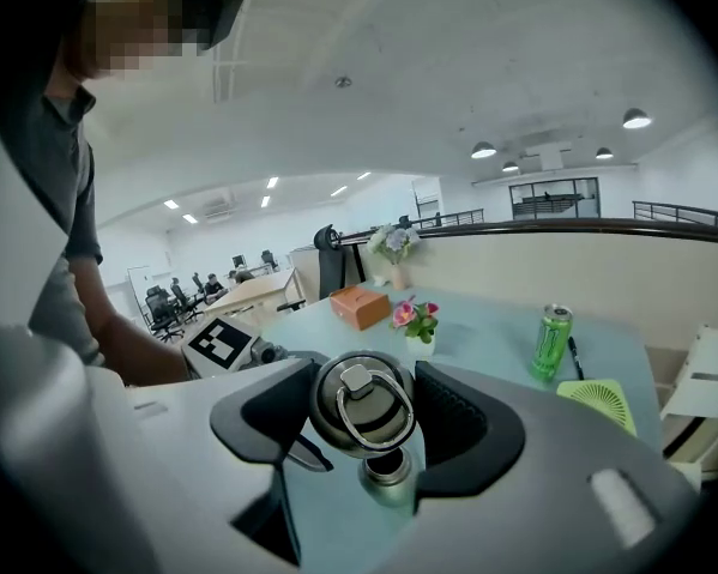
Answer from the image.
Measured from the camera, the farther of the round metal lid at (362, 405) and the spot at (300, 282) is the spot at (300, 282).
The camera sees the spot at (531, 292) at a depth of 43.7 cm.
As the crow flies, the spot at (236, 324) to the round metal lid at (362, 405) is 18.7 cm.
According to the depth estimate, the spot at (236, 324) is 19.7 cm from the camera.
